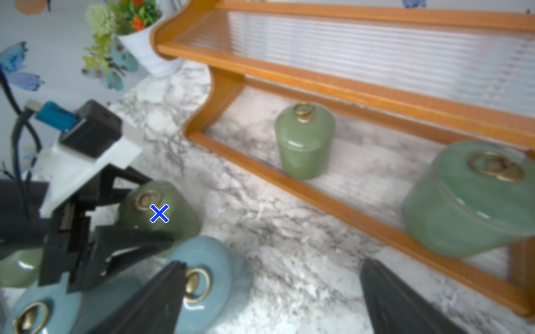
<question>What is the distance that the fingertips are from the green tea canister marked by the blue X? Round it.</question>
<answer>17 cm</answer>
